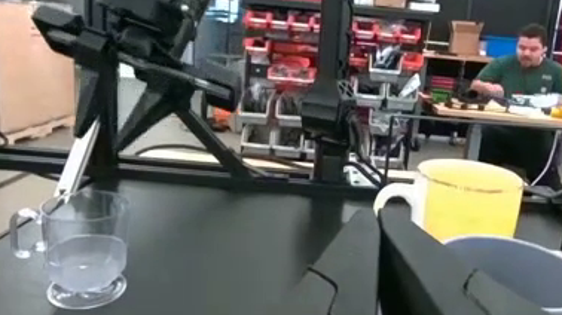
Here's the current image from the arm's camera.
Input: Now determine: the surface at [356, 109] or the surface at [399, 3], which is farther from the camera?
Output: the surface at [399, 3]
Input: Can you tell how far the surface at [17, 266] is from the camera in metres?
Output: 0.50 m
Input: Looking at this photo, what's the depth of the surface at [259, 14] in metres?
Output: 2.22 m
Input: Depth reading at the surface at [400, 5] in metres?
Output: 2.09 m
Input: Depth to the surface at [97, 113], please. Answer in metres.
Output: 0.74 m
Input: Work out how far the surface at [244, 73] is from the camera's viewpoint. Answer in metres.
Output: 2.36 m
